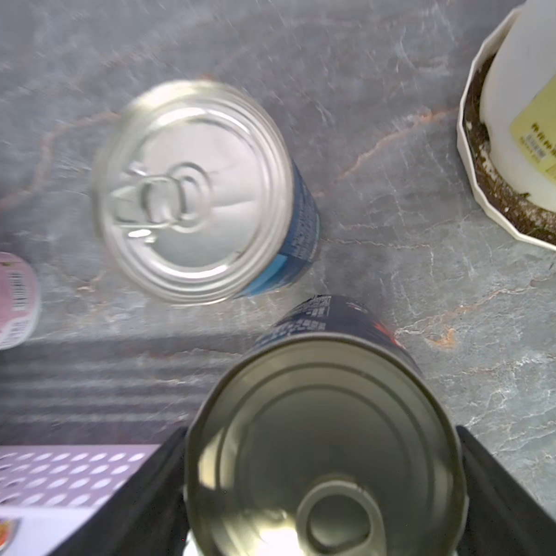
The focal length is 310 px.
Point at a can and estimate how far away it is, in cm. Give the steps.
Position in the image: (207, 221)
Endpoints: (144, 93), (245, 296)
Size in the image = sqrt((245 - 144)^2 + (296 - 93)^2) = 227 px
Actual size ≈ 8.7 cm
Distance from the camera = focal length * actual size / size in the image = 310 * 8.7 / 227 = 11.9 cm
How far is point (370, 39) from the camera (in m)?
0.23
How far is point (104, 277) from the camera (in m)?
0.25
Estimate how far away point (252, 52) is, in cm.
23.8
